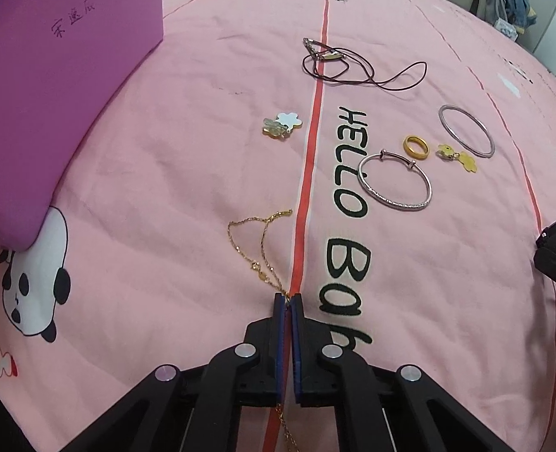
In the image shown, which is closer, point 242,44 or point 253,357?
point 253,357

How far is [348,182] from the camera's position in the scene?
14.9 cm

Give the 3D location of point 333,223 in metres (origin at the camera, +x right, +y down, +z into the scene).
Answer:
(0.030, -0.001, 0.136)

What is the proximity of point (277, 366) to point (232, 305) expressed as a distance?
0.045 meters

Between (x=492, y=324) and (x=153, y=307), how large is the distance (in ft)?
0.652

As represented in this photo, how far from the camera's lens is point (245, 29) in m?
0.237

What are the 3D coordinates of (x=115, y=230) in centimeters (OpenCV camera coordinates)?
(-9.4, 0.1, 12.6)

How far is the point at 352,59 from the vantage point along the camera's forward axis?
0.218 metres

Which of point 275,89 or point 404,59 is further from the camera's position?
point 404,59

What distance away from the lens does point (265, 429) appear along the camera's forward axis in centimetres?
8.6

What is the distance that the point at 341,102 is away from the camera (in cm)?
18.4

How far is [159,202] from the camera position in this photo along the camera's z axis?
0.135 m

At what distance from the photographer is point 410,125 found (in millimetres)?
178

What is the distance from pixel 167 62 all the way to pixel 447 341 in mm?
328

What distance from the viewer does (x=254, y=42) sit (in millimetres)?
222

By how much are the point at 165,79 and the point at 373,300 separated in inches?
9.52

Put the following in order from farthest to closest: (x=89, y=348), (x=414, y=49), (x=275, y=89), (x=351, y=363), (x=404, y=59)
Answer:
(x=414, y=49) → (x=404, y=59) → (x=275, y=89) → (x=89, y=348) → (x=351, y=363)

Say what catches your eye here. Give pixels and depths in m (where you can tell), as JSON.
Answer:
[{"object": "gold ring", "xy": [416, 148]}, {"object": "thin gold chain", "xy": [258, 242]}, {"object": "pink bedspread", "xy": [204, 159], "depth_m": 0.150}]
